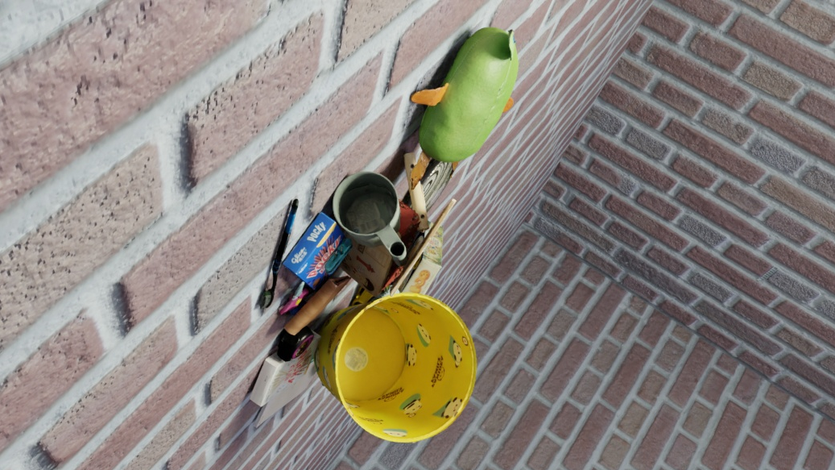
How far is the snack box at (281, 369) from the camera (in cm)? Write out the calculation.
Edges: (249, 395), (315, 347)
Physical size ≈ 13.7 cm
Apparent size = √((315 − 249)² + (395 − 347)²) = 82 px
Focal length ≈ 740 px
Depth = focal length × physical size ÷ apparent size = 740 × 13.7 ÷ 82 = 123.6 cm
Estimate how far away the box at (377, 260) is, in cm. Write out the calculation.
Edges: (416, 214), (353, 279)
Physical size ≈ 13.8 cm
Apparent size = √((416 − 353)² + (279 − 214)²) = 91 px
Depth = focal length × physical size ÷ apparent size = 740 × 13.8 ÷ 91 = 112.2 cm
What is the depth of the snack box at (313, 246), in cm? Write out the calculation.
Edges: (334, 220), (294, 277)
Physical size ≈ 9.6 cm
Apparent size = √((334 − 294)² + (277 − 220)²) = 70 px
Depth = focal length × physical size ÷ apparent size = 740 × 9.6 ÷ 70 = 101.5 cm
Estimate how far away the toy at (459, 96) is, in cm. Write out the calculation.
Edges: (516, 43), (418, 144)
Physical size ≈ 19.8 cm
Apparent size = √((516 − 418)² + (144 − 43)²) = 141 px
Depth = focal length × physical size ÷ apparent size = 740 × 19.8 ÷ 141 = 103.9 cm
